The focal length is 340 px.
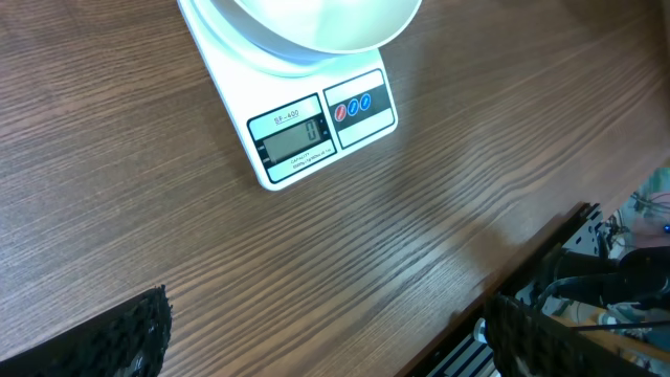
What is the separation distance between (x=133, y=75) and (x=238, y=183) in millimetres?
107

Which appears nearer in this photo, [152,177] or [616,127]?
[152,177]

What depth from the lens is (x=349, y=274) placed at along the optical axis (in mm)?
331

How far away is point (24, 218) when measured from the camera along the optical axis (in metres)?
0.214

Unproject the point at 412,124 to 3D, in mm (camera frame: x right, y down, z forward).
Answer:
(83, -70, 363)

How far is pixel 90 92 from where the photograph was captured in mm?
228

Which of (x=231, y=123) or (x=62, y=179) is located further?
(x=231, y=123)

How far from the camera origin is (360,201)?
0.334 metres

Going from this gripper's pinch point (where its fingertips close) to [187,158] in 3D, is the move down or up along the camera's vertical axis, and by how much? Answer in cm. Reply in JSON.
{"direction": "up", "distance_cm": 5.7}

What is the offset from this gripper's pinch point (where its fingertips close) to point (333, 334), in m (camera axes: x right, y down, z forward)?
(-0.001, 0.105, 0.229)

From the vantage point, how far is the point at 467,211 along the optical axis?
1.335 feet

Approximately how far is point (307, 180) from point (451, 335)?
260mm

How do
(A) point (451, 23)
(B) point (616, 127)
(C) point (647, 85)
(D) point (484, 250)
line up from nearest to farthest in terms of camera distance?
(A) point (451, 23) < (D) point (484, 250) < (B) point (616, 127) < (C) point (647, 85)

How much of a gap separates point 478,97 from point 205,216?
0.339 metres

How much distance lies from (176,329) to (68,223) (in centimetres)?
10.7

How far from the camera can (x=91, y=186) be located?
0.754 ft

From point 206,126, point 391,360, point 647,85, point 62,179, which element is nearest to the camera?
point 62,179

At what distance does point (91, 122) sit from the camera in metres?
0.229

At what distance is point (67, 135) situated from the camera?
0.223m

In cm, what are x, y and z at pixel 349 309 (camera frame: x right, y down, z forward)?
(1.3, 11.7, 33.2)

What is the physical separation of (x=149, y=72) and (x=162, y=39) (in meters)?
0.027

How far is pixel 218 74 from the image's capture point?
0.813ft

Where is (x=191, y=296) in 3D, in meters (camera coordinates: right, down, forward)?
(-0.112, 0.083, 0.263)

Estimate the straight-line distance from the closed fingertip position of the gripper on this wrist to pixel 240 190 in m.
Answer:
0.201

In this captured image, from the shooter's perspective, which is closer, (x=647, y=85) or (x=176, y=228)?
(x=176, y=228)

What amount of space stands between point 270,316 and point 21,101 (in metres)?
0.233

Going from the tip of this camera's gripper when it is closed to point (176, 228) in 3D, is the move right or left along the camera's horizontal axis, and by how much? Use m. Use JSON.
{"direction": "left", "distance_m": 0.120}
